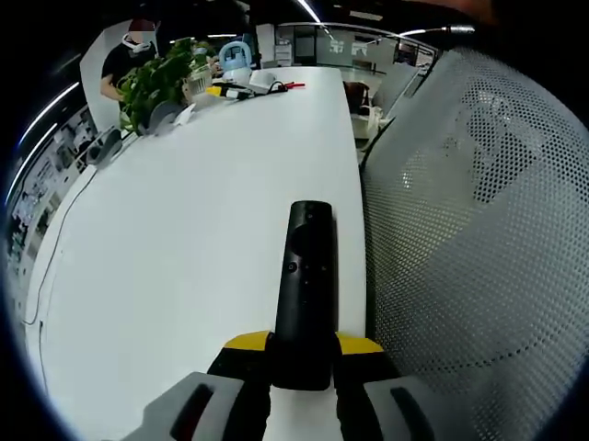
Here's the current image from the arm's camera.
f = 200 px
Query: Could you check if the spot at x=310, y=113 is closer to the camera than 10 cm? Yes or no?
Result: no
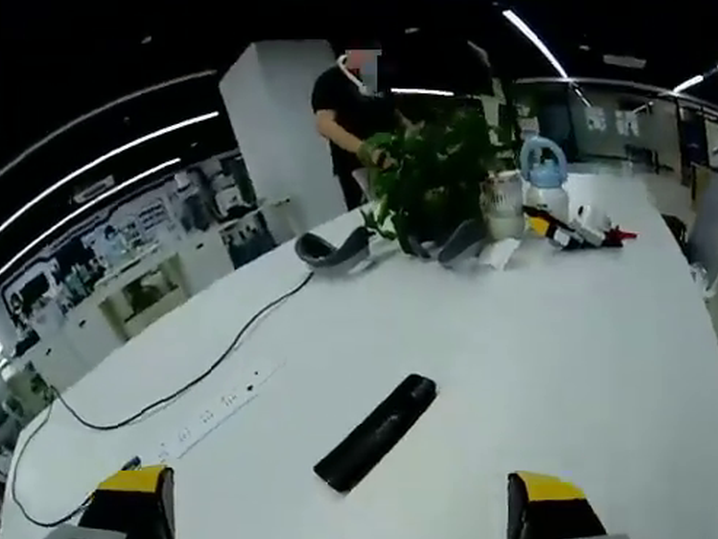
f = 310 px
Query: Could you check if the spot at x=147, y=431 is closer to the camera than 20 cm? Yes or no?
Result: no
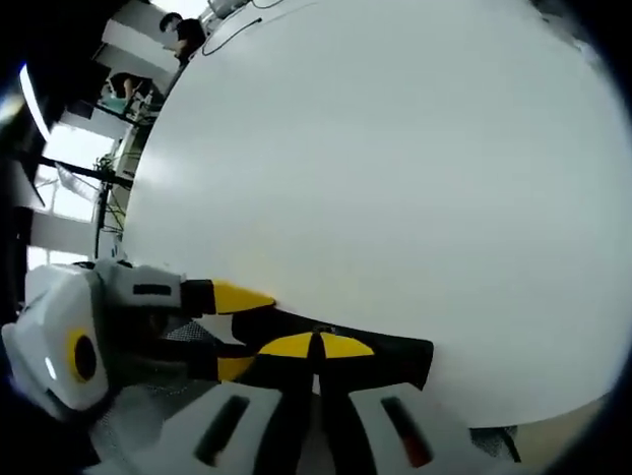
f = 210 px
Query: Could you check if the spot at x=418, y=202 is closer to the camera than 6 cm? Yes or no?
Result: no
